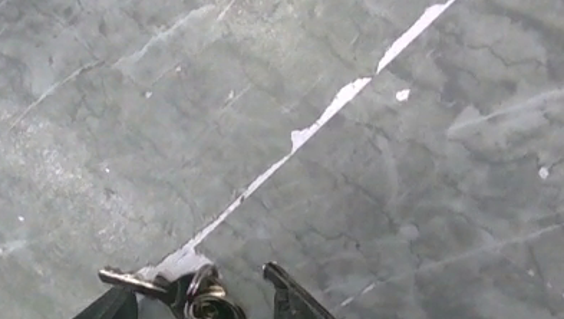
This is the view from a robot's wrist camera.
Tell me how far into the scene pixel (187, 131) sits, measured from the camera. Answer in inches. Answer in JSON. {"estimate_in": 5.9}
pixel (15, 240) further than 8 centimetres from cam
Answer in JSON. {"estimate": true}
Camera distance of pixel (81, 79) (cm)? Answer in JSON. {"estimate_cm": 14.9}
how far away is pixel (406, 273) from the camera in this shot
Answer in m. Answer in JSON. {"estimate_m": 0.150}
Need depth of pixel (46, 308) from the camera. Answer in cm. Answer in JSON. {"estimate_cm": 15.3}
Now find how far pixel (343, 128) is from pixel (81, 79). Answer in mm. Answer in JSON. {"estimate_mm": 64}
